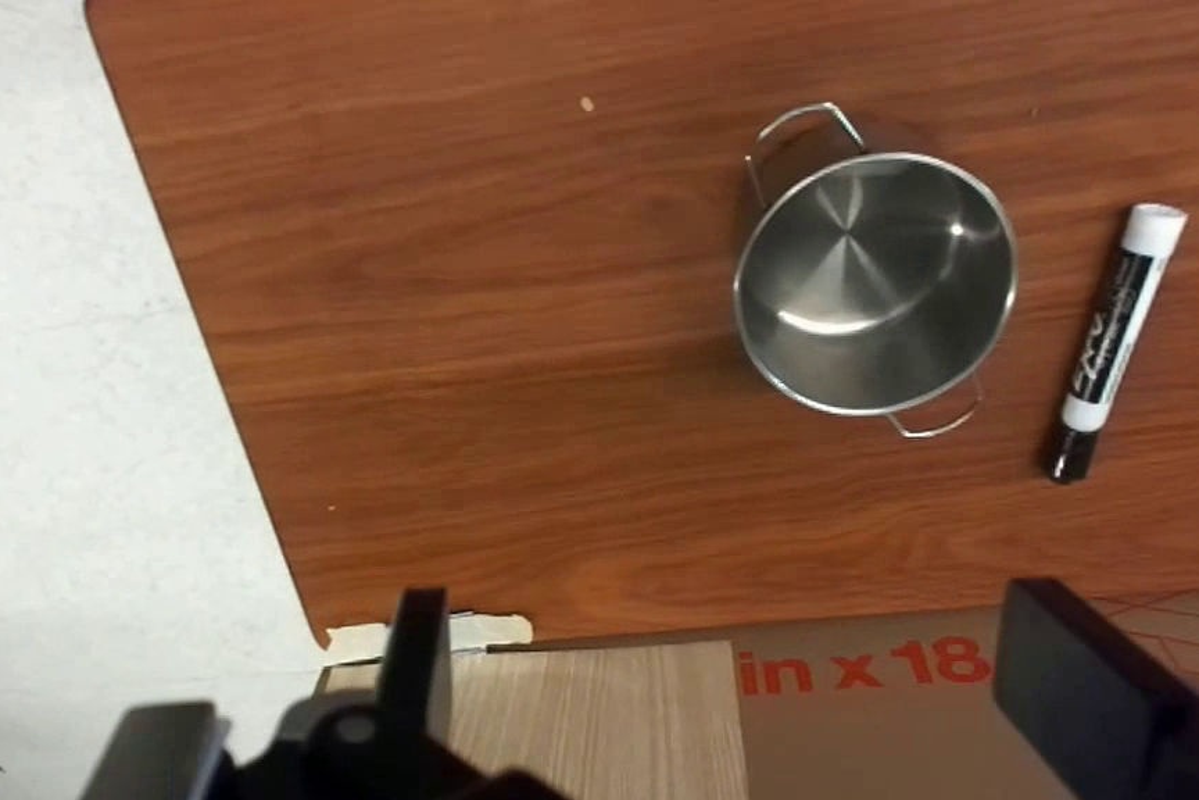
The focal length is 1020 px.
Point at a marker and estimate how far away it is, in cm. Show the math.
Pixel: (1116, 328)
Endpoints: (1054, 480), (1162, 205)
Apparent size = sqrt((1162 - 1054)**2 + (480 - 205)**2) = 295 px
Actual size ~ 12.4 cm
Depth = focal length * actual size / apparent size = 1020 * 12.4 / 295 = 42.9 cm
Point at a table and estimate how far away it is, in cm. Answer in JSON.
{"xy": [498, 347], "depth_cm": 46.1}
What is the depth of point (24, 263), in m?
1.332
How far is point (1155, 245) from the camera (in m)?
0.395
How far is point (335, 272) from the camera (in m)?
0.451
